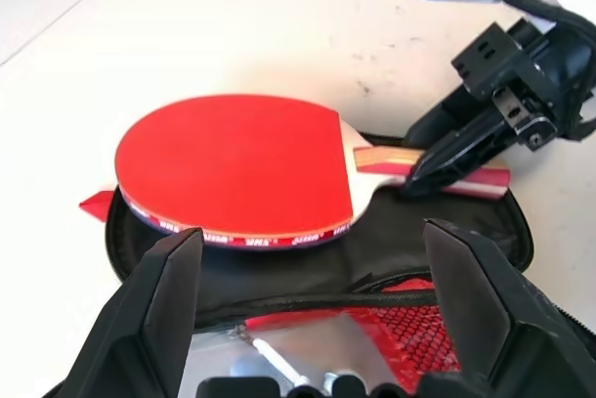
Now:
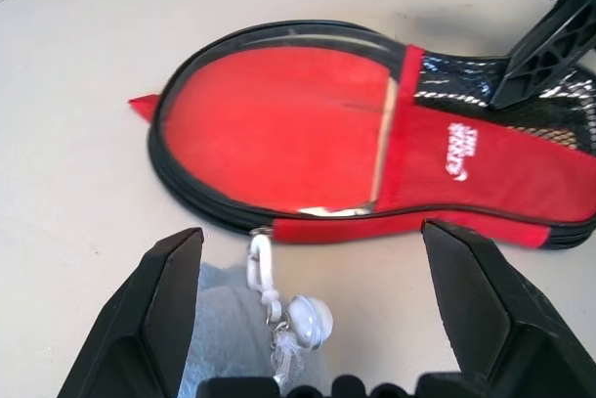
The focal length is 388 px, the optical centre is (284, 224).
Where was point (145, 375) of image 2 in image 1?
on the gripper
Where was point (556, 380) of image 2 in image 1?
on the gripper
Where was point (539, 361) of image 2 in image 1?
on the gripper
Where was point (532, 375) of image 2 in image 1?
on the gripper
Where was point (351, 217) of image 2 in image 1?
moved
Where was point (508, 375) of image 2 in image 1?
on the gripper
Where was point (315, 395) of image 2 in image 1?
on the gripper
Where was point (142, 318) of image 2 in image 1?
on the gripper
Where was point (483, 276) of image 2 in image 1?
on the gripper
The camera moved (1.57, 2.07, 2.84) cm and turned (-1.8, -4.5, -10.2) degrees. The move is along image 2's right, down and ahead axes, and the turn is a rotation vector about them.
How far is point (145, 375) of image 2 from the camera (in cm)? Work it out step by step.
Match in image 1: it moves with the camera, so can't triangulate
Depth by eye ≈ 8.2 cm
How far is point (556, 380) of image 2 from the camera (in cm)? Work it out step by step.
Match in image 1: it moves with the camera, so can't triangulate
Depth by eye ≈ 7.0 cm
